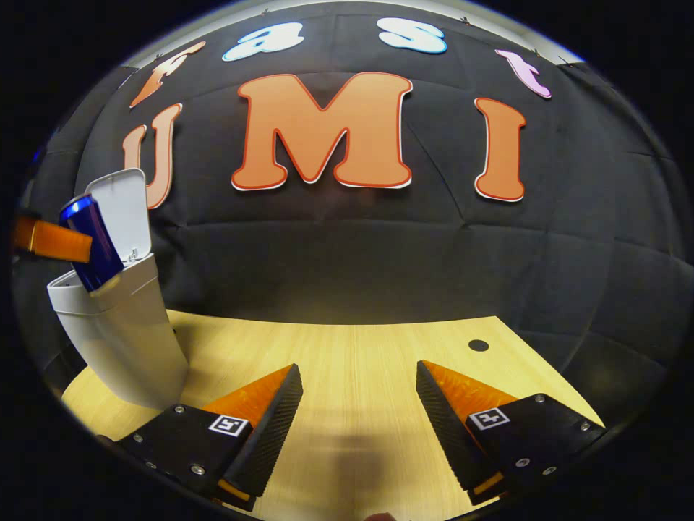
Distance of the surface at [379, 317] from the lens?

It's roughly 59.9 cm from the lens.

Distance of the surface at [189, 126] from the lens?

It's roughly 37.9 cm from the lens.

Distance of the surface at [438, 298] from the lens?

It's roughly 57.9 cm from the lens.

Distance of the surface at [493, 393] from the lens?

It's roughly 7.8 cm from the lens.

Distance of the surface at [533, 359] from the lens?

It's roughly 39.0 cm from the lens.

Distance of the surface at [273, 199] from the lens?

It's roughly 47.2 cm from the lens.

